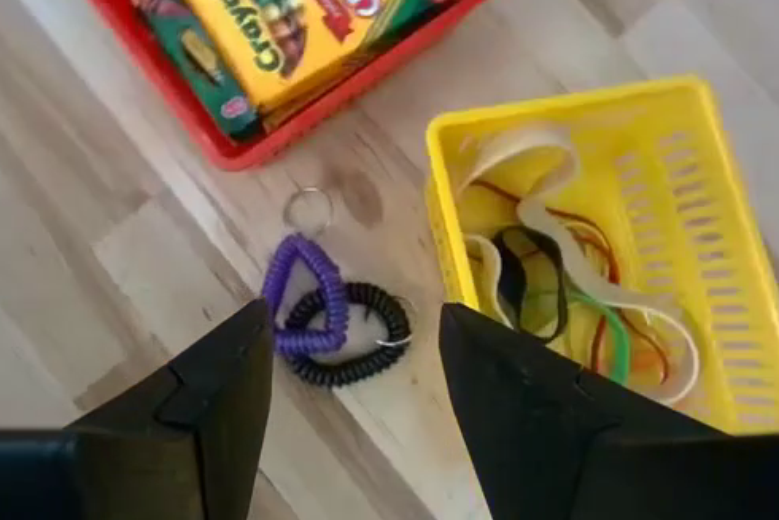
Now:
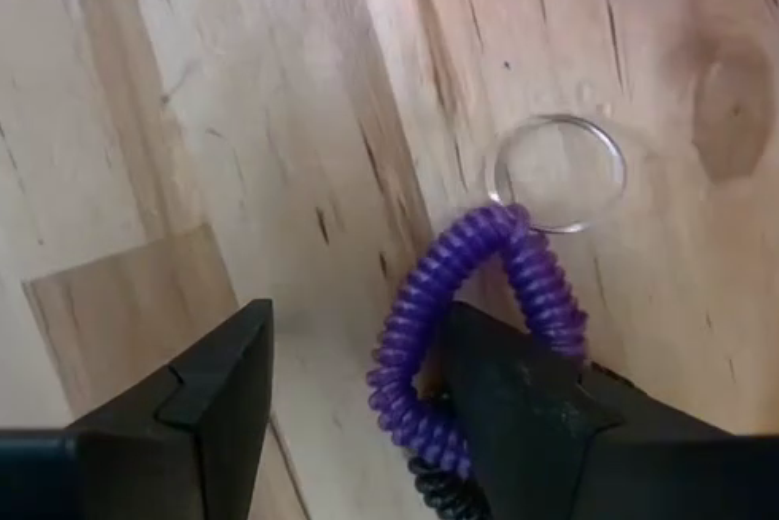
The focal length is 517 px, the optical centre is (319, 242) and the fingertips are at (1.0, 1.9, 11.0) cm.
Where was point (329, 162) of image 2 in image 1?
[200, 286]
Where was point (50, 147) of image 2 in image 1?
[70, 329]
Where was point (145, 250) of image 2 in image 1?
[127, 359]
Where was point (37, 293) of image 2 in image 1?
[81, 401]
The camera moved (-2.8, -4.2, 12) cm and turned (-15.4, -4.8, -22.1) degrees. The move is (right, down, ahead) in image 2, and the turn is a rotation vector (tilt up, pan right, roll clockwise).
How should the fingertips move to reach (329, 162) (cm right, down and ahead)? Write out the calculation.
Same point in image 1: (200, 286)
Lens distortion: small
Corrected for the turn = (200, 286) rotated by (15.4, 4.8, 22.1) degrees = (261, 109)
Parallax in x = 261 - 329 = -68 px
Pixels from centre = 261 - 319 = -58 px
Depth = (focal length × move right - pixels from centre × move ahead) / parallax = (517 × (-2.8) - (-58) × 12) / (-68) = (-1447.6 - (-696)) / (-68) = -751.6 / (-68) = 11.1 cm
Right of the camera = (x - centre x) × depth / focal length = (329 - 319) × 11.1 / 517 = 0.2 cm
Down from the camera = (y - centre y) × depth / focal length = (162 - 242) × 11.1 / 517 = -1.7 cm
From the fingertips = (right, down, depth) - fingertips = (0.2, -1.7, 11.1) - (1.0, 1.9, 11.0) = (-0.8, -3.6, 0.1) cm
Is that point where the fingertips would close? no
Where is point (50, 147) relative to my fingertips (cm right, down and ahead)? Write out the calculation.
Same point in image 1: (70, 329)
Lens distortion: small
Corrected for the turn = (70, 329) rotated by (15.4, 4.8, 22.1) degrees = (130, 102)
Parallax in x = 130 - 50 = 80 px
Pixels from centre = 130 - 319 = -189 px
Depth = (focal length × move right - pixels from centre × move ahead) / parallax = (517 × (-2.8) - (-189) × 12) / 80 = (-1447.6 - (-2268)) / 80 = 820.4 / 80 = 10.3 cm
Right of the camera = (x - centre x) × depth / focal length = (50 - 319) × 10.3 / 517 = -5.4 cm
Down from the camera = (y - centre y) × depth / focal length = (147 - 242) × 10.3 / 517 = -1.9 cm
From the fingertips = (right, down, depth) - fingertips = (-5.4, -1.9, 10.3) - (1.0, 1.9, 11.0) = (-6.4, -3.8, -0.7) cm
Is that point where the fingertips would close? no
